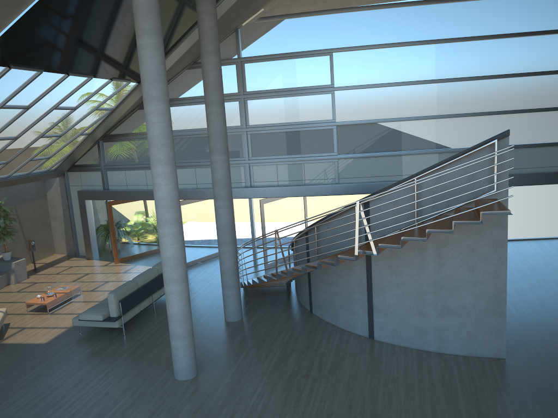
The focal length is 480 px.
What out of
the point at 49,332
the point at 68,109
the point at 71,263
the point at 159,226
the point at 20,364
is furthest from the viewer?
the point at 71,263

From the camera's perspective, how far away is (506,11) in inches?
469

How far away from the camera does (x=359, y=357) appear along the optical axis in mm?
8121

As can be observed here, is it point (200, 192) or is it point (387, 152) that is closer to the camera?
point (387, 152)

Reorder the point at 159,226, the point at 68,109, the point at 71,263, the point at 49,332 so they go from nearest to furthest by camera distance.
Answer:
the point at 159,226 < the point at 49,332 < the point at 68,109 < the point at 71,263

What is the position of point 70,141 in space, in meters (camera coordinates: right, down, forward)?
(-5.84, -1.89, 13.54)

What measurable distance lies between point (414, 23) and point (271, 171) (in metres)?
5.26

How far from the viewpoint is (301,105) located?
1284cm

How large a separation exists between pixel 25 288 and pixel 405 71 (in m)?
11.6

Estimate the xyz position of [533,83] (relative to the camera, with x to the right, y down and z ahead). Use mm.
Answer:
(6372, -3162, 12113)

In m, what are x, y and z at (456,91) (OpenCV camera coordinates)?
(4.51, -3.00, 12.29)

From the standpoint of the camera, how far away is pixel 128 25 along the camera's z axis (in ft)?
30.6

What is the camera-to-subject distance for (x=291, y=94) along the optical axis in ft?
42.1

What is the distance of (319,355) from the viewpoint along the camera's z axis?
8.27 meters

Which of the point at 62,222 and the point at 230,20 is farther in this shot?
the point at 62,222

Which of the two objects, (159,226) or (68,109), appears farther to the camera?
(68,109)

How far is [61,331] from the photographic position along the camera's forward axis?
10054 mm

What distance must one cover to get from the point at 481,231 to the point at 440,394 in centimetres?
252

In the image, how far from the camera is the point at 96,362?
857 cm

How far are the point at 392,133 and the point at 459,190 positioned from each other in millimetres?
5423

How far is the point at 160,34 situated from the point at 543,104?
987 cm

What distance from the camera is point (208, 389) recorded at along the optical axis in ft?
24.4

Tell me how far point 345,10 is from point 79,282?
9.60 metres
